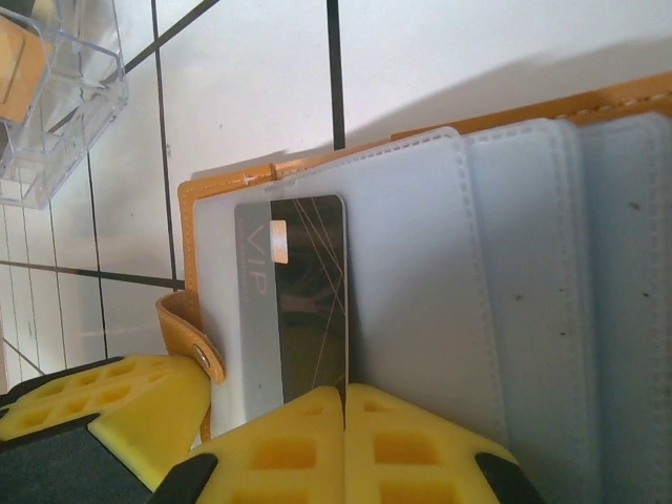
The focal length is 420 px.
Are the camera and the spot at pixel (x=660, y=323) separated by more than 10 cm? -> no
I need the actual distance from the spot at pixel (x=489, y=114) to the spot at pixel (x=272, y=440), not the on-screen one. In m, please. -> Close to 0.071 m.
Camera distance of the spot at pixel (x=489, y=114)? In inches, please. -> 3.1 in or so.
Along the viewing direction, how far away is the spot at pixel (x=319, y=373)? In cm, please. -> About 9.6 cm.
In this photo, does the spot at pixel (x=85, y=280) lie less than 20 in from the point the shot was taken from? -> yes
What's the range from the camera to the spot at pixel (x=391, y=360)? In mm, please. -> It's 83 mm away.
